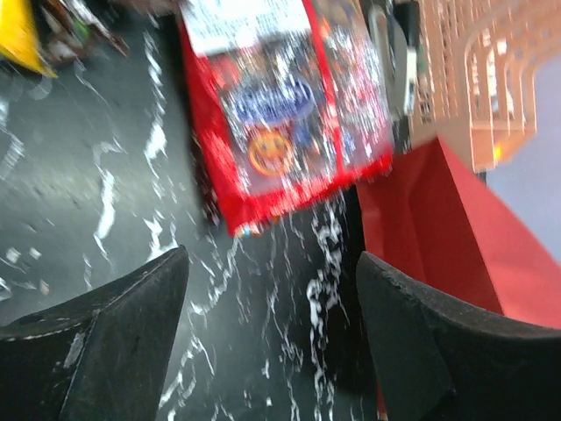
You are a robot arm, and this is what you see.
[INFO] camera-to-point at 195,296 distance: 29.8 cm
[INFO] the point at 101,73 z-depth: 25.2 cm
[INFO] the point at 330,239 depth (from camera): 41.1 cm
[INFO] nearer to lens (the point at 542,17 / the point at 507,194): The point at 542,17
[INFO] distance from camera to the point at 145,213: 27.2 cm
